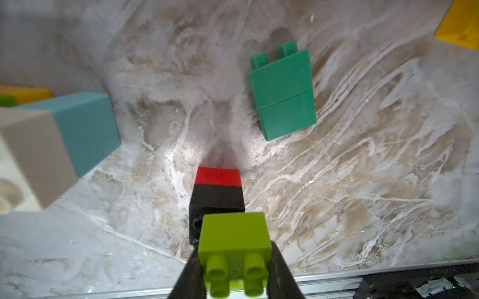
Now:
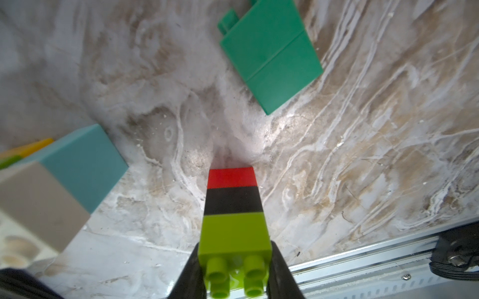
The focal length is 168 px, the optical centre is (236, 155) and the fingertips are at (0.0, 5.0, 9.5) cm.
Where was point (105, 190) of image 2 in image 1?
[96, 161]
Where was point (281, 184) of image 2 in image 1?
[256, 202]
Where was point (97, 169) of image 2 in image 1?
[97, 137]
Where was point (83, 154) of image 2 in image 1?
[90, 119]
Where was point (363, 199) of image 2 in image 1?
[316, 233]
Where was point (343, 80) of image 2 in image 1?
[326, 133]
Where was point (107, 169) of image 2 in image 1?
[104, 141]
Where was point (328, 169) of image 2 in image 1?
[297, 199]
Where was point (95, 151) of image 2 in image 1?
[100, 120]
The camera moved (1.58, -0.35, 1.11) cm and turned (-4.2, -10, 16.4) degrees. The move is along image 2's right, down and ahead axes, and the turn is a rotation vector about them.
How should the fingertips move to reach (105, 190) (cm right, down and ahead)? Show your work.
Match in image 1: (96, 161)
Lens distortion: small
Corrected for the turn = (96, 161) rotated by (4.2, 10, -16.4) degrees = (145, 180)
Shift in x = 145 - 105 = 40 px
Pixels from centre = 145 - 236 = -91 px
Depth = (focal length * move right - pixels from centre * move ahead) / shift = (168 * 1.58 - (-91) * 1.11) / 40 = (265.44 - (-101.01)) / 40 = 366.45 / 40 = 9.2 cm
Right of the camera = (x - centre x) * depth / focal length = (105 - 236) * 9.2 / 168 = -7.2 cm
Down from the camera = (y - centre y) * depth / focal length = (190 - 155) * 9.2 / 168 = 1.9 cm
Offset = (right, down, depth) - fingertips = (-7.2, 1.9, 9.2) - (0.0, 5.0, 9.5) = (-7.2, -3.1, -0.3) cm
Between the fingers? no
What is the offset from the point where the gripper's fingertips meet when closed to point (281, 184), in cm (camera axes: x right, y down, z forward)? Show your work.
Match in image 1: (256, 202)
Lens distortion: small
Corrected for the turn = (256, 202) rotated by (4.2, 10, -16.4) degrees = (297, 179)
Shift in x = 297 - 281 = 16 px
Pixels from centre = 297 - 236 = 61 px
Depth = (focal length * move right - pixels from centre * move ahead) / shift = (168 * 1.58 - 61 * 1.11) / 16 = (265.44 - 67.71) / 16 = 197.73 / 16 = 12.4 cm
Right of the camera = (x - centre x) * depth / focal length = (281 - 236) * 12.4 / 168 = 3.3 cm
Down from the camera = (y - centre y) * depth / focal length = (184 - 155) * 12.4 / 168 = 2.1 cm
Offset = (right, down, depth) - fingertips = (3.3, 2.1, 12.4) - (0.0, 5.0, 9.5) = (3.3, -2.9, 2.9) cm
Between the fingers? no
